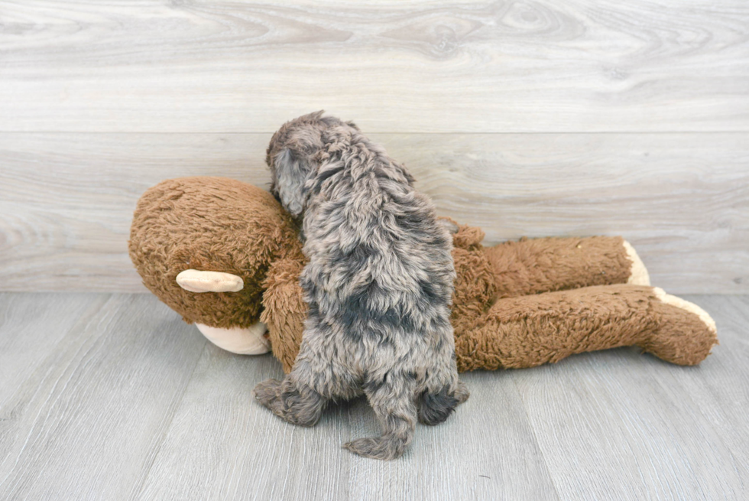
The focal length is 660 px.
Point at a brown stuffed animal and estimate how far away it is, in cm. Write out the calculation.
Pixel: (492, 292)
Edges: (130, 246), (712, 324)
Size in pixels = sqrt((712 - 130)^2 + (324 - 246)^2) = 587 px
True size: about 66.3 cm
Distance = focal length * true size / size in pixels = 660 * 66.3 / 587 = 74.5 cm
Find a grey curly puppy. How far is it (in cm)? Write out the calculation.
Pixel: (364, 286)
Edges: (333, 118), (394, 457)
Size in pixels = sqrt((394 - 333)^2 + (457 - 118)^2) = 344 px
True size: about 34.1 cm
Distance = focal length * true size / size in pixels = 660 * 34.1 / 344 = 65.4 cm
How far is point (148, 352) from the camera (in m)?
0.795
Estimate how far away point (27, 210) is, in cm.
87.1
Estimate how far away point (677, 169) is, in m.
0.845
